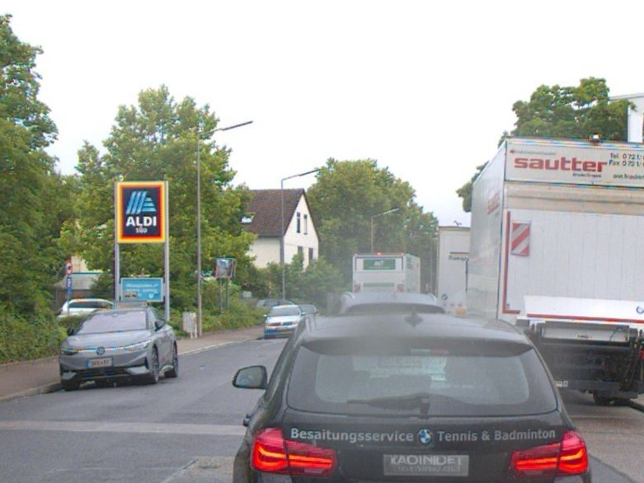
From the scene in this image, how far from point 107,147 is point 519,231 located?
49794 mm

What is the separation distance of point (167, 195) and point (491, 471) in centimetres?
5109

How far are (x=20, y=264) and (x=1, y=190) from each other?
3.11 m

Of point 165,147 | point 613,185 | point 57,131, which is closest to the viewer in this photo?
point 613,185

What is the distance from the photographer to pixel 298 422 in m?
5.77

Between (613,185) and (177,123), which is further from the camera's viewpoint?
(177,123)

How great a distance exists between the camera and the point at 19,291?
3457 centimetres

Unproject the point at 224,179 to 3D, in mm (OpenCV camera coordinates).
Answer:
(-4906, -2994, 67656)

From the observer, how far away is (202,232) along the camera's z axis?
66649mm

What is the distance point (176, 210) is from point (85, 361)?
4241 cm

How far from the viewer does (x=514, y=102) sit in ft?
248

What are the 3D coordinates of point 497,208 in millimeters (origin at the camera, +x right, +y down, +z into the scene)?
(2551, -458, 19243)

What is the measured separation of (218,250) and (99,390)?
4195 cm

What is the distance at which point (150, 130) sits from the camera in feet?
220

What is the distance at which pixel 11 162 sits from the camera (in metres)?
33.4

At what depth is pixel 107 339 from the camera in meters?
26.3

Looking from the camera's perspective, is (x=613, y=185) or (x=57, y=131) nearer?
(x=613, y=185)

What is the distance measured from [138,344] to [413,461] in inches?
817

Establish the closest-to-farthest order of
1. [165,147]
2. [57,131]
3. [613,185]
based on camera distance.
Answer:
[613,185], [57,131], [165,147]

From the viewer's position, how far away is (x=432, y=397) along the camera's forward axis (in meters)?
6.25

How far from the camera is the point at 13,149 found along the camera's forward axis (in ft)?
107

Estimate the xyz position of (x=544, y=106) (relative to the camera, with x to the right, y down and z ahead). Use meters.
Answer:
(12.93, -7.45, 77.13)
